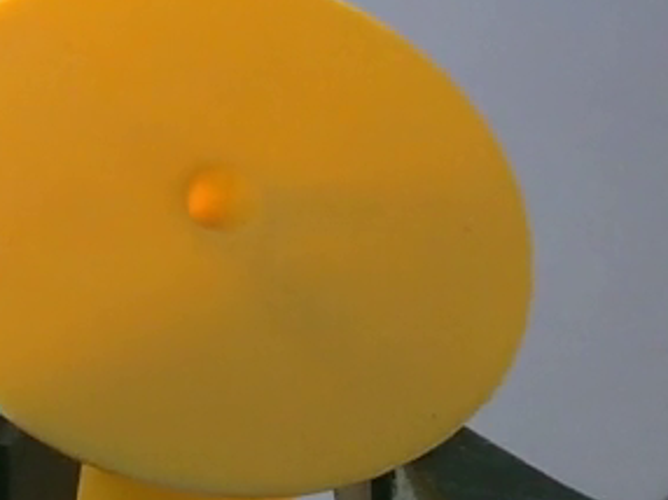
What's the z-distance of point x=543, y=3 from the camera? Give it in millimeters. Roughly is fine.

717 millimetres

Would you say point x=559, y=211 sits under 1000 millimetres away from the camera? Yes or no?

Yes

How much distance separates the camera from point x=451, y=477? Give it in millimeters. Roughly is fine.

89 millimetres

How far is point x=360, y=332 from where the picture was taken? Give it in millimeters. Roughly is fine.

94 millimetres

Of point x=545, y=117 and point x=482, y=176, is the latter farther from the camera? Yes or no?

No

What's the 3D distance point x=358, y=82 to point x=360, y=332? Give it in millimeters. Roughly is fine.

28 millimetres

